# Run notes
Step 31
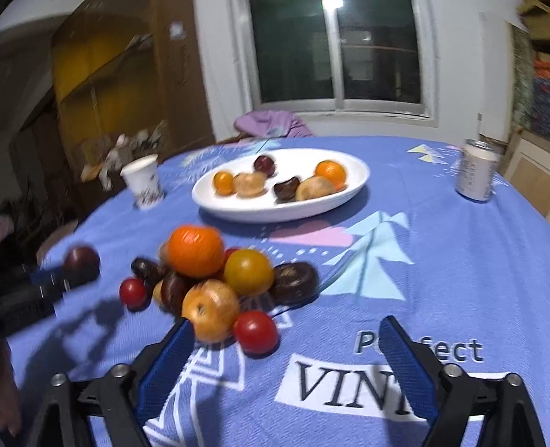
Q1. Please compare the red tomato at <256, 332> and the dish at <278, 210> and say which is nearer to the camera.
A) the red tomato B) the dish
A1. A

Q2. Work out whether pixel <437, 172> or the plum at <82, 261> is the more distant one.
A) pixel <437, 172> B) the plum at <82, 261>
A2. A

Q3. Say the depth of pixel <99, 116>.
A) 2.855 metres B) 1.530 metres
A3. B

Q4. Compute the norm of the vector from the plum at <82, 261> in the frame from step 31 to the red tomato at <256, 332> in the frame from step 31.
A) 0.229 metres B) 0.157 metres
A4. B

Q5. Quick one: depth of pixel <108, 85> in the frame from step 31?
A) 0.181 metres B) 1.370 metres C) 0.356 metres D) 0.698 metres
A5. B

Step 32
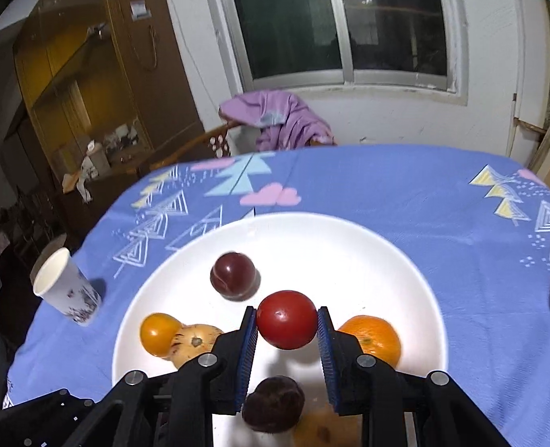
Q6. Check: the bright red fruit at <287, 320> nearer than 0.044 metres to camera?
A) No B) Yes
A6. A

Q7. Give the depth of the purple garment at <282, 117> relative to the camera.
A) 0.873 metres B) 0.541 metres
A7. A

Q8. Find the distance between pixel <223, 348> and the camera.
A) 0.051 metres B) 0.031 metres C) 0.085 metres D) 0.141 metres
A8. C

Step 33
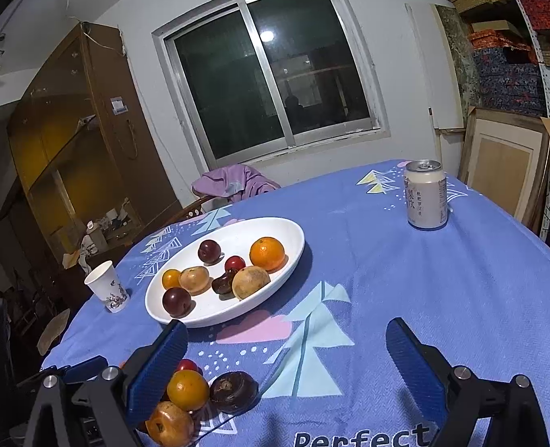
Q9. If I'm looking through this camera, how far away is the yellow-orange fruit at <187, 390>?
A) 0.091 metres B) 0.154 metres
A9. B

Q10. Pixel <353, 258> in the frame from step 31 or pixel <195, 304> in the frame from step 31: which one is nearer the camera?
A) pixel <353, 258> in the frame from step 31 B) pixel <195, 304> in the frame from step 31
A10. B

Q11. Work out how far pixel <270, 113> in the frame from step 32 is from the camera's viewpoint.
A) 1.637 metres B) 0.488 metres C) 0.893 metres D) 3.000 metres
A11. C

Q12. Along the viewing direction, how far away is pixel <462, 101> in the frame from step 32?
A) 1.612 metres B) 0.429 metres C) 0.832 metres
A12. C

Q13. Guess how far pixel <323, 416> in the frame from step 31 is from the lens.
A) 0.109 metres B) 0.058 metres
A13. A

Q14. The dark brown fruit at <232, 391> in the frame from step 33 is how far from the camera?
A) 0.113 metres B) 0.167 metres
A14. B

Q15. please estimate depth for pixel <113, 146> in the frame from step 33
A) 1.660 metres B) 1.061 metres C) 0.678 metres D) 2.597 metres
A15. B

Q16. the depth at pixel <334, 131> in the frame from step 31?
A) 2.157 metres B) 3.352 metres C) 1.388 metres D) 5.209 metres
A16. C

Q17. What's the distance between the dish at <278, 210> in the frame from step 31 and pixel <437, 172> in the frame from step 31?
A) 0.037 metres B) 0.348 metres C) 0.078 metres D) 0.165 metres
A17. B

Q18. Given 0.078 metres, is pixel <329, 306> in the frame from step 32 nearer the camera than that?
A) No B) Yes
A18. A

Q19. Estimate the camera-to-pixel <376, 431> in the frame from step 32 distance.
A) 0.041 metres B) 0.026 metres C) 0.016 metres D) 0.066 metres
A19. A

